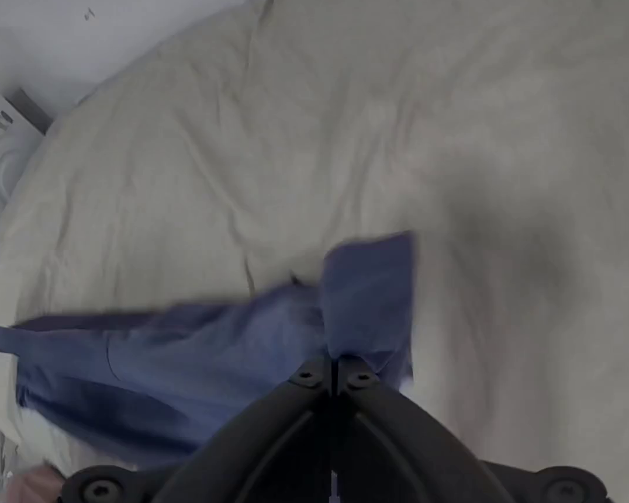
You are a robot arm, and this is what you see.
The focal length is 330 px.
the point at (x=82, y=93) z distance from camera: 44.3 in.
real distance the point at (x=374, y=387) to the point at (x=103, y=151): 29.4 in.
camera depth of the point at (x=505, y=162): 10.1 in.
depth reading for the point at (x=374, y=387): 3.6 in.
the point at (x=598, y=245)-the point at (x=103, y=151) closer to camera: The point at (x=598, y=245).
